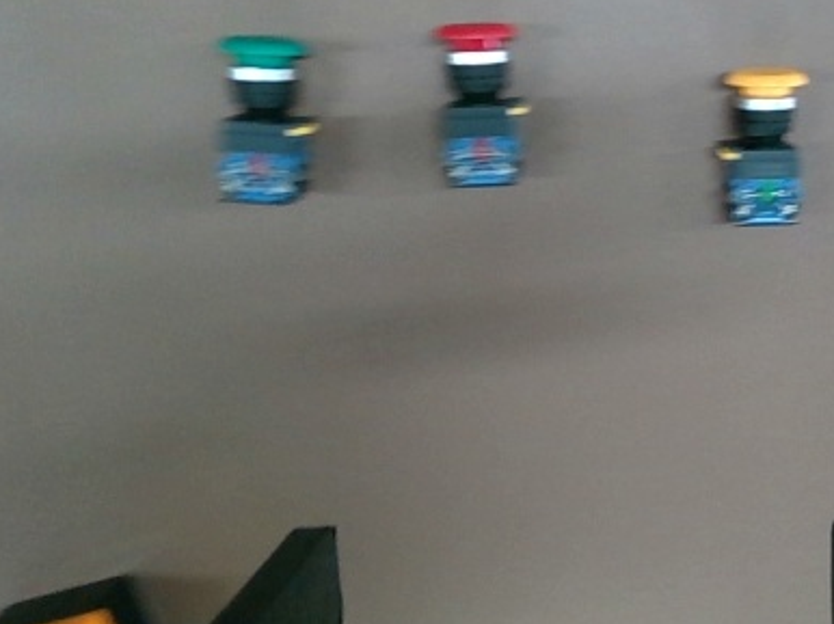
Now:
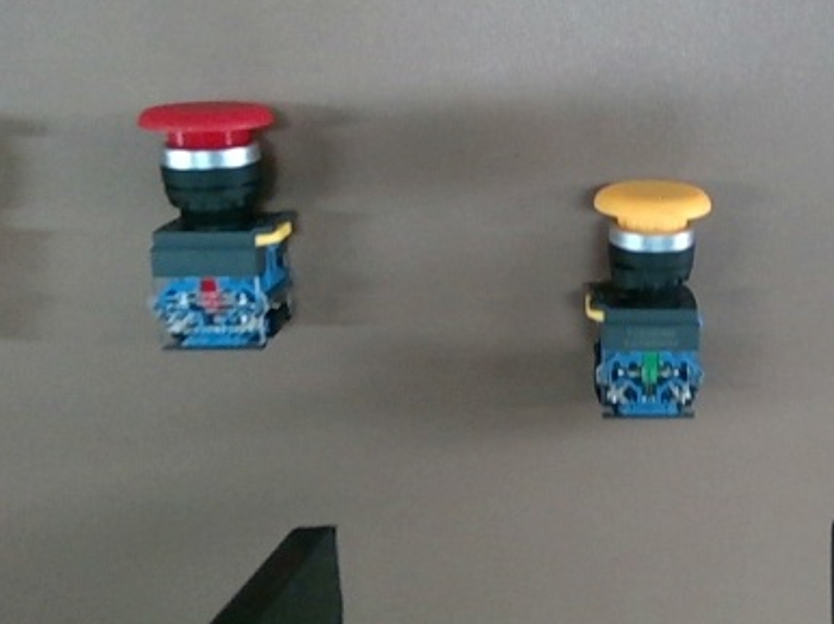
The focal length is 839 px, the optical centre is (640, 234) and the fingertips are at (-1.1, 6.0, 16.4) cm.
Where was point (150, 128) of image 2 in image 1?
[433, 42]
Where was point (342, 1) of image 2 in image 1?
out of view
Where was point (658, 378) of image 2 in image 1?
[773, 197]
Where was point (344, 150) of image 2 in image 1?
[557, 53]
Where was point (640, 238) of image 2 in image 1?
[758, 101]
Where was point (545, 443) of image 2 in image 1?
[689, 252]
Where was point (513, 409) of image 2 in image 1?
[668, 229]
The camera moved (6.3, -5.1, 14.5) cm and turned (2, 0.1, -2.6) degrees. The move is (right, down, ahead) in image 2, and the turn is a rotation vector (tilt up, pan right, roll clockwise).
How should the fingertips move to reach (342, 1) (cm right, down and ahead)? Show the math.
Match in image 1: out of view, so can't triangulate
Depth: about 27.8 cm
Right of the camera = (x - centre x) * depth / focal length = (342 - 640) * 27.8 / 839 = -9.9 cm
Down from the camera = (y - centre y) * depth / focal length = (1 - 234) * 27.8 / 839 = -7.7 cm
Offset = (right, down, depth) - fingertips = (-9.9, -7.7, 27.8) - (-1.1, 6.0, 16.4) = (-8.8, -13.7, 11.4) cm
Is that point where the fingertips would close? no
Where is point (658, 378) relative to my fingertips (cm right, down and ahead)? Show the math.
Match in image 1: (773, 197)
Lens distortion: small
Without the rotation = (773, 197) rotated by (-2, -0.1, 2.6) degrees = (772, 232)
Shift in y = 232 - 378 = -146 px
Pixels from centre = 232 - 234 = -2 px
Depth = (focal length * move down - pixels from centre * move ahead) / shift = (839 * (-5.1) - (-2) * 14.5) / (-146) = (-4278.9 - (-29)) / (-146) = -4249.9 / (-146) = 29.1 cm
Right of the camera = (x - centre x) * depth / focal length = (658 - 640) * 29.1 / 839 = 0.6 cm
Down from the camera = (y - centre y) * depth / focal length = (378 - 234) * 29.1 / 839 = 5.0 cm
Offset = (right, down, depth) - fingertips = (0.6, 5.0, 29.1) - (-1.1, 6.0, 16.4) = (1.7, -1.0, 12.7) cm
Is that point where the fingertips would close? no
